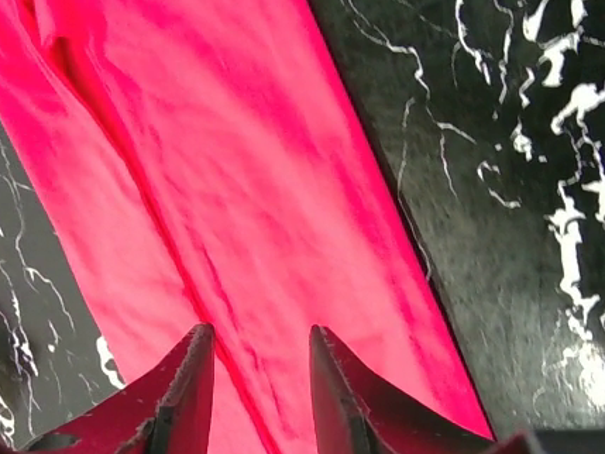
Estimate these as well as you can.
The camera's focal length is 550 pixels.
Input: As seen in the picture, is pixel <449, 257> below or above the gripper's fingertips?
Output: above
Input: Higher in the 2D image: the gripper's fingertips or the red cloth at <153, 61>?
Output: the red cloth at <153, 61>
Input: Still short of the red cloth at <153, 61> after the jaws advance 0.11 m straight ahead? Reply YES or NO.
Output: YES
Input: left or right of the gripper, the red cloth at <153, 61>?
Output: left
